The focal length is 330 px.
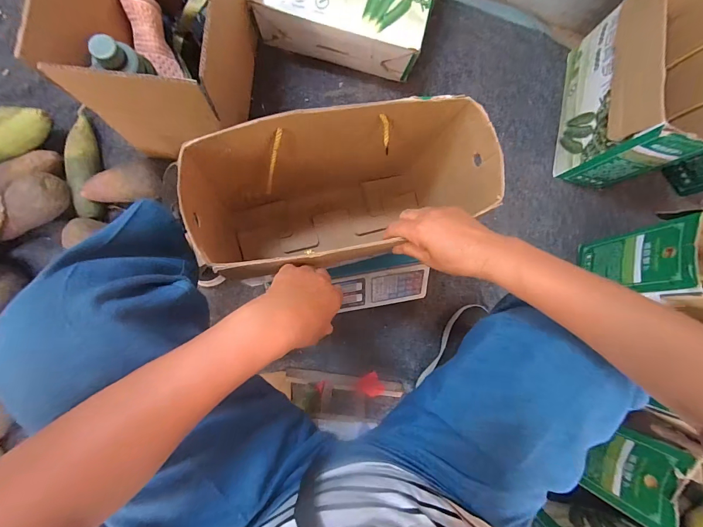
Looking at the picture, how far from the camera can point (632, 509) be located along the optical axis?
0.56 m

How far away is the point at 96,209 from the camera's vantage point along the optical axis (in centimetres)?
66.4

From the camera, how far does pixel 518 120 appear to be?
823 mm

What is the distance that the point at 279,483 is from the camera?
14.23 inches

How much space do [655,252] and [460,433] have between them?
1.798ft

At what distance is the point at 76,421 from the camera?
22.9cm

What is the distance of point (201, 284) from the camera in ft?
2.22

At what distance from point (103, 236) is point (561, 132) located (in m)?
0.98

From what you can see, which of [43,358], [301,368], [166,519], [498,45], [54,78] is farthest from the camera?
[498,45]

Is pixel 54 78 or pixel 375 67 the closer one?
pixel 54 78

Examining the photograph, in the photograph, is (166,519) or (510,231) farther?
(510,231)

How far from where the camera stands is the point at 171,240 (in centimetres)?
43.0

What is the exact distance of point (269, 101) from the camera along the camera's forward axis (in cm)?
75.5

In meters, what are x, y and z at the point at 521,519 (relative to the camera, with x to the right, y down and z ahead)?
(0.189, 0.284, 0.367)

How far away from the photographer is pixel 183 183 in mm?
364

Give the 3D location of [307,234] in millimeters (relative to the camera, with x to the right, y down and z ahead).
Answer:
(-82, -54, 620)

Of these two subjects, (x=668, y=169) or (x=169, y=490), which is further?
(x=668, y=169)

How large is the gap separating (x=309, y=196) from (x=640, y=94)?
25.06 inches

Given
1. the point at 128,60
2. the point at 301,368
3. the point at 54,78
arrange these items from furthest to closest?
1. the point at 301,368
2. the point at 128,60
3. the point at 54,78

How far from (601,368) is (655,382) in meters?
0.06

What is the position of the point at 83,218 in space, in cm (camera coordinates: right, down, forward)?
(-53.3, -8.9, 65.8)

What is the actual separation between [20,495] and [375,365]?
589 mm

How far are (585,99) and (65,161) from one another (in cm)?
112.2
